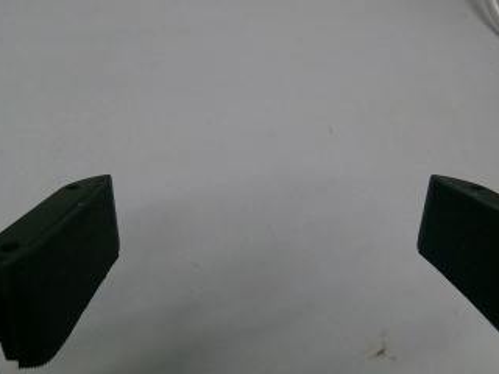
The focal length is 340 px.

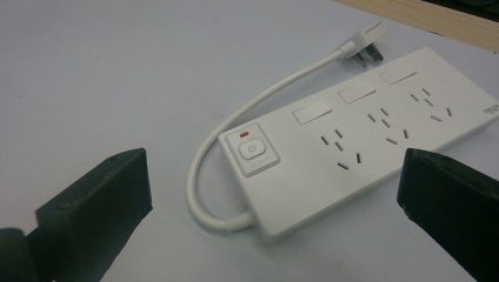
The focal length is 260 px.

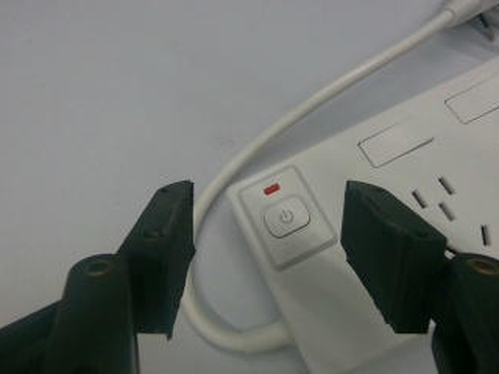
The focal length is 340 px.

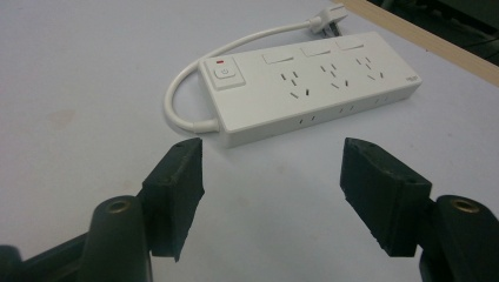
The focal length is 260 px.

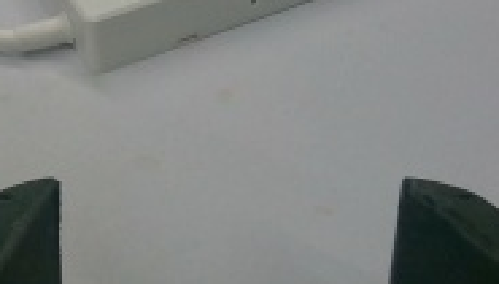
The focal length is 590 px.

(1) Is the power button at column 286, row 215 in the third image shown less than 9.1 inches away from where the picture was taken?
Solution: yep
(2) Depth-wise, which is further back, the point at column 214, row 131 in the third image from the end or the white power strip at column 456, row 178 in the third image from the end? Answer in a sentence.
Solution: That's the point at column 214, row 131 in the third image from the end.
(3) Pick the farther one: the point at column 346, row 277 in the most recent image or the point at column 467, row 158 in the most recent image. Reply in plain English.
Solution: The point at column 467, row 158 in the most recent image.
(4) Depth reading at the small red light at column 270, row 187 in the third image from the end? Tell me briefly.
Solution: I'd estimate 5.7 inches.
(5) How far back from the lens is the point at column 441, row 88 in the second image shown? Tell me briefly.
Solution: It's roughly 8.2 inches from the lens.
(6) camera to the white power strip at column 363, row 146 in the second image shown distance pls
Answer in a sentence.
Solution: The white power strip at column 363, row 146 in the second image shown sits about 7.3 inches away.
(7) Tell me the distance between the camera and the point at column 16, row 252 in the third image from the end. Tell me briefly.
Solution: 6.9 inches.
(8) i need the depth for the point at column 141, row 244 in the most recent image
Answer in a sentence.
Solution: The point at column 141, row 244 in the most recent image sits about 6.7 inches away.
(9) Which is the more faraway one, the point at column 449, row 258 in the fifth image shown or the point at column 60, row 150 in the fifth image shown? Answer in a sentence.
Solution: It's the point at column 60, row 150 in the fifth image shown.
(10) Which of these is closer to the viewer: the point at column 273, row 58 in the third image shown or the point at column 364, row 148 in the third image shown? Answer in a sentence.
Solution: Pretty sure it's the point at column 364, row 148 in the third image shown.
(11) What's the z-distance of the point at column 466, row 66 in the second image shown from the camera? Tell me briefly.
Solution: Approximately 10.0 inches.
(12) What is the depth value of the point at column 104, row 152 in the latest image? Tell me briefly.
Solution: 7.6 inches or so.
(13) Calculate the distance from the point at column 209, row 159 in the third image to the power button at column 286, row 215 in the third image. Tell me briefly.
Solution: Around 2.4 inches, point to point.
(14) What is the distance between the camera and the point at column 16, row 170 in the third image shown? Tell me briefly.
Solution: Roughly 7.6 inches from the viewpoint.
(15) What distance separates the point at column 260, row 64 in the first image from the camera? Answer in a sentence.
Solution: The point at column 260, row 64 in the first image sits about 8.1 inches away.
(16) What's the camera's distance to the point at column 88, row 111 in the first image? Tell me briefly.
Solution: Looks like 6.6 inches.
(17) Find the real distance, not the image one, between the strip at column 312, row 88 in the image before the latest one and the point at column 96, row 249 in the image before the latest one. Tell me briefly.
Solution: 8.4 inches or so.
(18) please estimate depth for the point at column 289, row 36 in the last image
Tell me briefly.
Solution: Roughly 9.6 inches.
